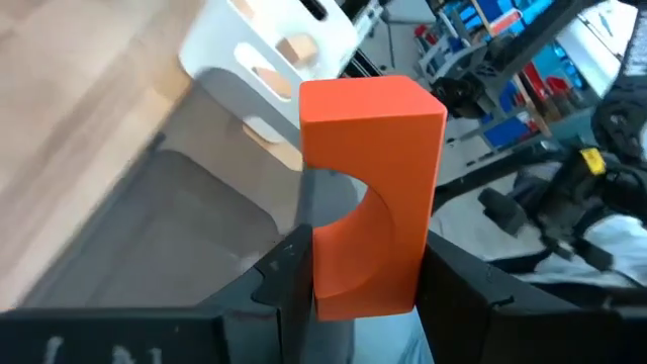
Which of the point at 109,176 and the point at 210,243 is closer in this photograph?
the point at 109,176

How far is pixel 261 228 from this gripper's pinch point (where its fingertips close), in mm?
167

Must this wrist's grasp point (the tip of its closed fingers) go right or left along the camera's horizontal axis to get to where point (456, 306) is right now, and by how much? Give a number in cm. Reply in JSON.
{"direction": "right", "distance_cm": 1.8}

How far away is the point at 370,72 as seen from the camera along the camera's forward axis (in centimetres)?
55.3

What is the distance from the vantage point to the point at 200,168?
0.808 ft

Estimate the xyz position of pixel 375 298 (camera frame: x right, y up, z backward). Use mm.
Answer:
(14, -33, -95)

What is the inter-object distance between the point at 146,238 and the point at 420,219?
17.5 cm

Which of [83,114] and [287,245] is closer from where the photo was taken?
[287,245]

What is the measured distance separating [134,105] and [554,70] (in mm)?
4888

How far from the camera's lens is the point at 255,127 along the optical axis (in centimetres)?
30.1

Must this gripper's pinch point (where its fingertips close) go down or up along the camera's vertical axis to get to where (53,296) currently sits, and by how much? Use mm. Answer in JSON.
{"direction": "down", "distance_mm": 34}

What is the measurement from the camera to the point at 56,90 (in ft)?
0.636

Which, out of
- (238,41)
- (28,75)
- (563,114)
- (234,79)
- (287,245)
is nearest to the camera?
(287,245)

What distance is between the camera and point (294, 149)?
0.338m

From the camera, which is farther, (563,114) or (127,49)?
(563,114)

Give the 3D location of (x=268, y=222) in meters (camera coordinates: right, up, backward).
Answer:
(-0.048, -0.031, -0.271)

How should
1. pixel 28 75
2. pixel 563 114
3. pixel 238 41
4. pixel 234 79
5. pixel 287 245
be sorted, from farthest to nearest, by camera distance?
pixel 563 114
pixel 234 79
pixel 238 41
pixel 28 75
pixel 287 245

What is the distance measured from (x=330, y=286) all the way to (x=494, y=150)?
163.54 inches

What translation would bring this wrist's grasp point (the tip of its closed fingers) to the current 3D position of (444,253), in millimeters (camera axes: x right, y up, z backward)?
(19, 2, 30)

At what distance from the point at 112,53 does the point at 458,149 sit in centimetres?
381.3

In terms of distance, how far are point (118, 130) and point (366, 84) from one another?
0.638 ft

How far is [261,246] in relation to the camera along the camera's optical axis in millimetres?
256

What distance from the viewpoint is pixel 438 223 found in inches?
96.45

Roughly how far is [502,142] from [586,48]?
1.915 m

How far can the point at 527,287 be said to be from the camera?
0.208 feet

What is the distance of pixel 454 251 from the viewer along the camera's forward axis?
82mm

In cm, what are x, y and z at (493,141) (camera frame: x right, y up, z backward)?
(190.0, 50.0, -369.4)
